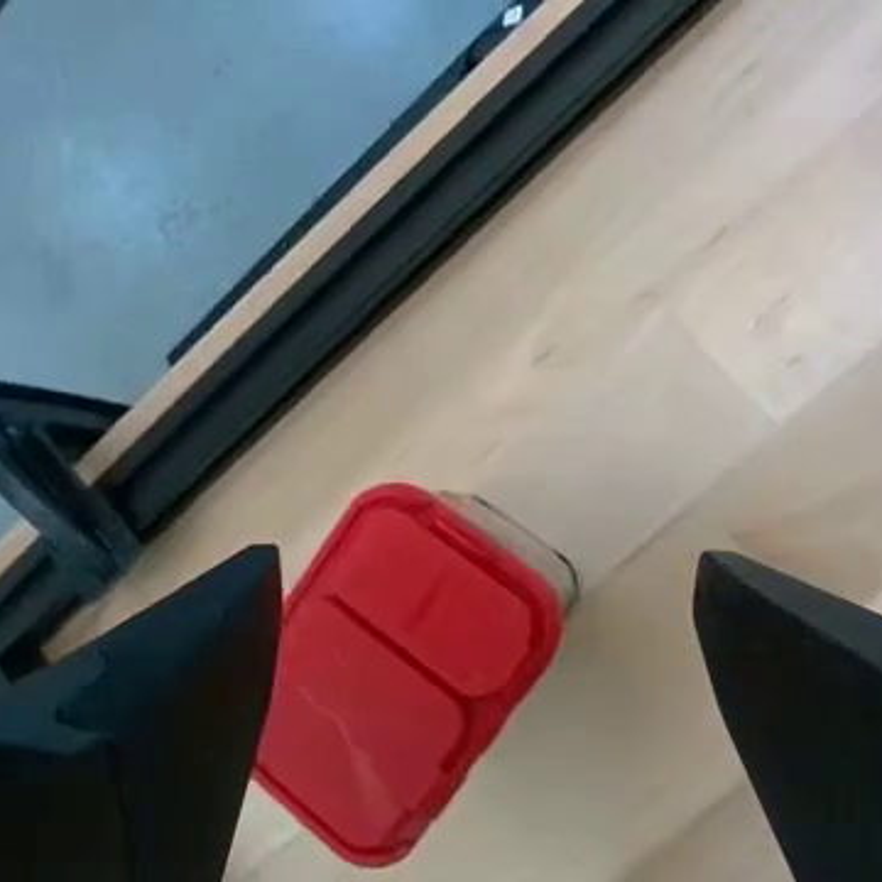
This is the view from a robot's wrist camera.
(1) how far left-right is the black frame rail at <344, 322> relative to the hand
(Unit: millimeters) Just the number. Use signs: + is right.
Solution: -26
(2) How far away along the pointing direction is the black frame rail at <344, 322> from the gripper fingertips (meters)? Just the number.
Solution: 0.130
